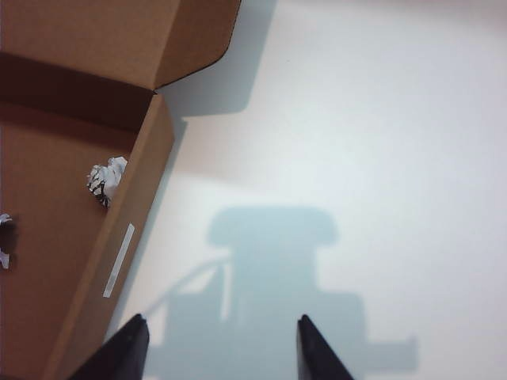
Input: In the picture from the camera on the wrist, what's the up/down difference between the low brown cardboard paper box at (85, 63) and the gripper's direction line? No need to be exact.
Output: 3cm up relative to the gripper axis.
Input: What's the left-right separation from the fingertips to the low brown cardboard paper box at (85, 63)? No need to be exact.
Output: 10cm left.
Input: Along the gripper's forward direction, how far do the fingertips have left to the low brown cardboard paper box at (85, 63)? No need to be exact.
Output: About 16cm, forward only.
